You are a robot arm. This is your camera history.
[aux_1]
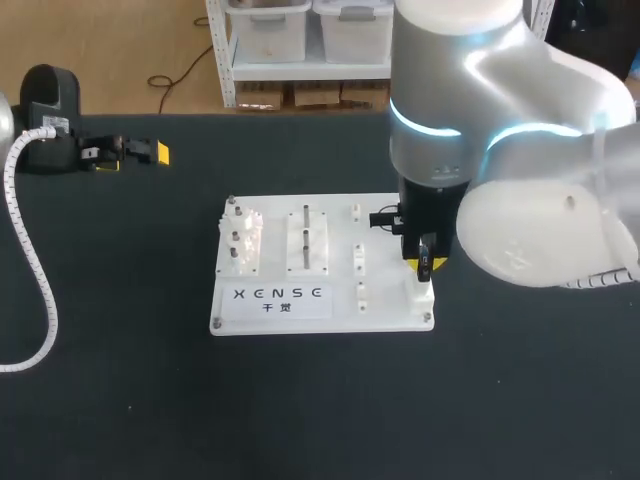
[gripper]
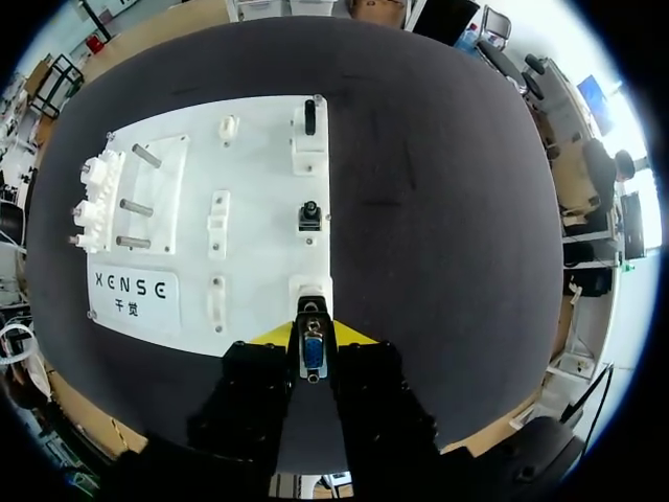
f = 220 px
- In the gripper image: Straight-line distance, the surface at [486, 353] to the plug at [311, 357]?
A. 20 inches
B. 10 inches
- B. 10 inches
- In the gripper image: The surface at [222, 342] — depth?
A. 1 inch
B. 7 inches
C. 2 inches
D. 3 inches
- B. 7 inches
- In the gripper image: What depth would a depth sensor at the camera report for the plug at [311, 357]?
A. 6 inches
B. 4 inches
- B. 4 inches
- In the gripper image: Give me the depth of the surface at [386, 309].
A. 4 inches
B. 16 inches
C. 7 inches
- C. 7 inches
